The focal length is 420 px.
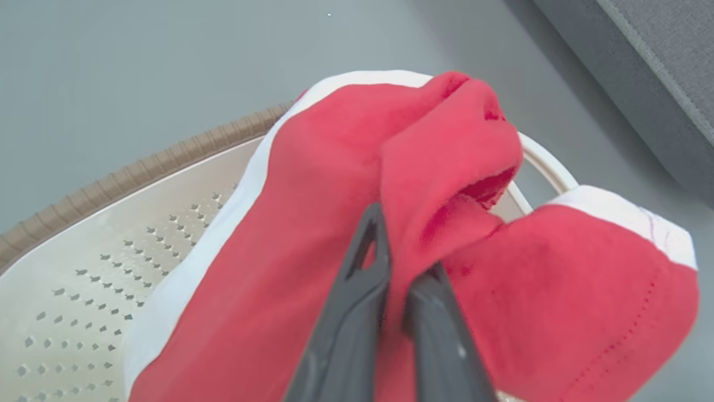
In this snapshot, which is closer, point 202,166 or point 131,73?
point 202,166

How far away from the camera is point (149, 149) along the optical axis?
0.363m

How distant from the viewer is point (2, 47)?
14.24 inches

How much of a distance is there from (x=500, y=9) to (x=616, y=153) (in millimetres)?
220

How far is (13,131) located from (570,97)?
21.34 inches

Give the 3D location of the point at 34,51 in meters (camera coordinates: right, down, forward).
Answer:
(-0.275, -0.127, 0.366)

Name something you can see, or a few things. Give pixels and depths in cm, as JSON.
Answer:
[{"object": "basket", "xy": [55, 285], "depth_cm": 21.9}]

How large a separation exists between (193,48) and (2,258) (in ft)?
0.888

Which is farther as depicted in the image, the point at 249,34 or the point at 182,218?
the point at 249,34

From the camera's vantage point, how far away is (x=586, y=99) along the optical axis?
0.470m

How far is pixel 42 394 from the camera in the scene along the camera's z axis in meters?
0.207

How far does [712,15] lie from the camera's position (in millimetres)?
288

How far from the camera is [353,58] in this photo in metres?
0.433

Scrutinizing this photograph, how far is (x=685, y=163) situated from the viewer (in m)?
0.353

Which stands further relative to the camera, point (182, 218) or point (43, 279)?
point (182, 218)

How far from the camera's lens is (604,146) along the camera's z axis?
17.79 inches

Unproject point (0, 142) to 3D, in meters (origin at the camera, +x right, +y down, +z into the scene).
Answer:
(-0.281, -0.046, 0.341)

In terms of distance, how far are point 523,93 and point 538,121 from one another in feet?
0.121
